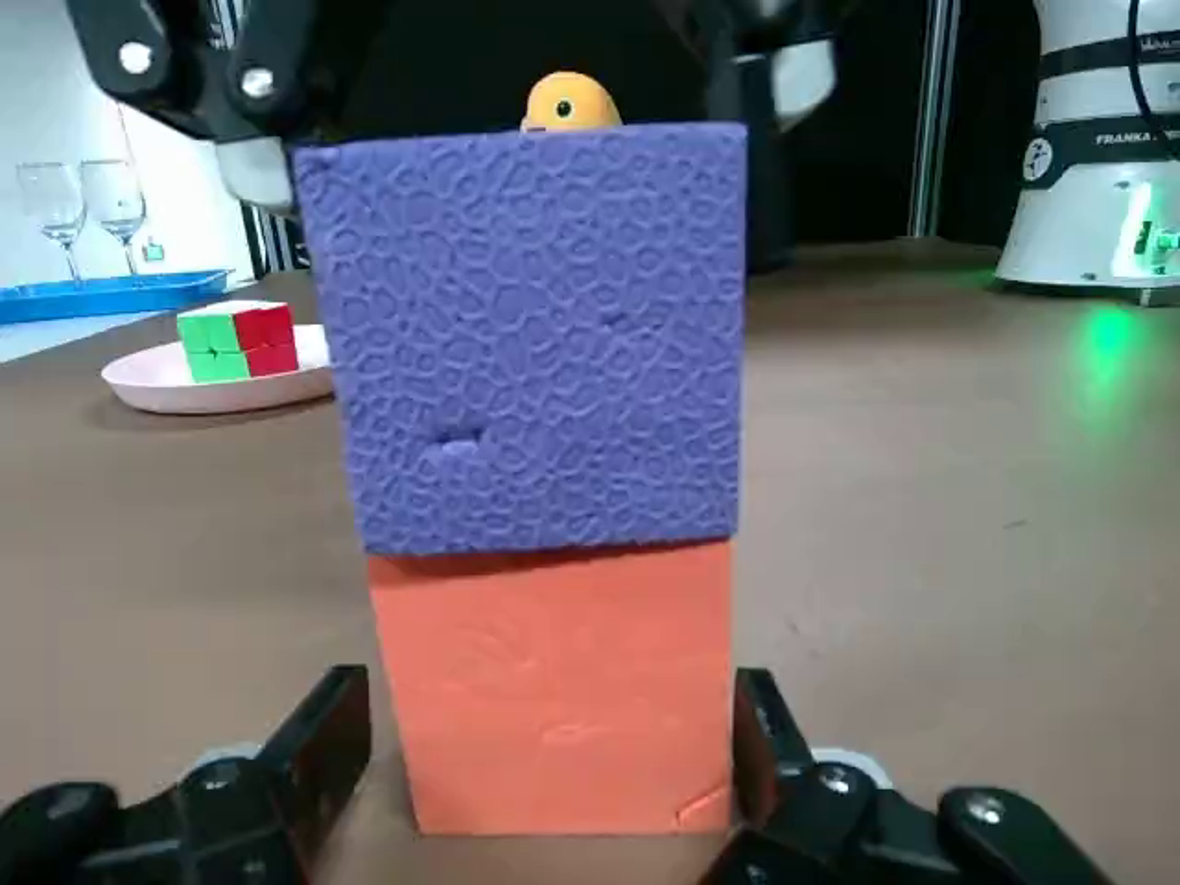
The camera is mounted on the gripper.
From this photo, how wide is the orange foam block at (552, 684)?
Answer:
~2.4 inches.
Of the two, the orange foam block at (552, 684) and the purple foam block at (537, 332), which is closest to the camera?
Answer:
The purple foam block.
